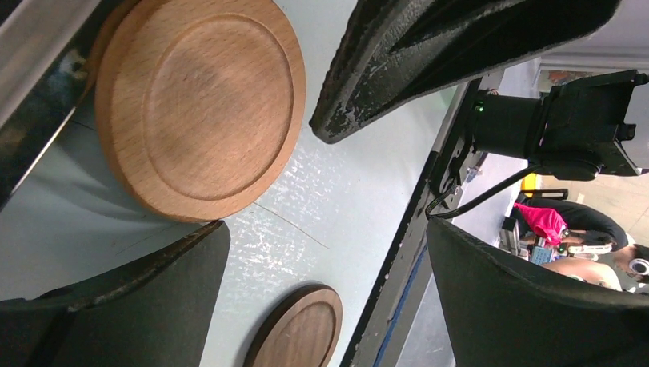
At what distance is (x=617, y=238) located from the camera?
82.44 inches

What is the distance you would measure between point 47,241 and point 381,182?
0.21m

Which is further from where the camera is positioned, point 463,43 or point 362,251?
point 362,251

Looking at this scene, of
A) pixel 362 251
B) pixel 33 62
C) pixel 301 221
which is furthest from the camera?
pixel 362 251

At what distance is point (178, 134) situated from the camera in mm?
117

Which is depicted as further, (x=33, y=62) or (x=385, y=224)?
(x=385, y=224)

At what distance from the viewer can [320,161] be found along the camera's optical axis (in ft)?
0.66

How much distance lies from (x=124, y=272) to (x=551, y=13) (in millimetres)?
130

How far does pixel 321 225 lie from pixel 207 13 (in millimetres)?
139

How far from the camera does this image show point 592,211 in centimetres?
217.2

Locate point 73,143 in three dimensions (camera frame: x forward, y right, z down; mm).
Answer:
(105, -76, -12)

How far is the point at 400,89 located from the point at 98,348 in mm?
94

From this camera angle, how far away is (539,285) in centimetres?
7.5

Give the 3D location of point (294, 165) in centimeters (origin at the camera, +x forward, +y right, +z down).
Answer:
(18.5, -1.6, -1.0)

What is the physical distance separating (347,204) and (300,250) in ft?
0.16

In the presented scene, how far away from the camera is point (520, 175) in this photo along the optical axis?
0.34 m

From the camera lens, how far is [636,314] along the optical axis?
0.05 m

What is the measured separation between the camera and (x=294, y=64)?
151 millimetres

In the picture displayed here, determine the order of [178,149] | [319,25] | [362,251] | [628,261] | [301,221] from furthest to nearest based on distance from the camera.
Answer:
[628,261]
[362,251]
[301,221]
[319,25]
[178,149]

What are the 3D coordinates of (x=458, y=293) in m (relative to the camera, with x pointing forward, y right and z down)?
(0.112, 0.044, 0.036)

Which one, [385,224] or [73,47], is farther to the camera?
[385,224]

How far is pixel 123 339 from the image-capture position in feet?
0.24

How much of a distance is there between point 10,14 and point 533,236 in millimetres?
2484
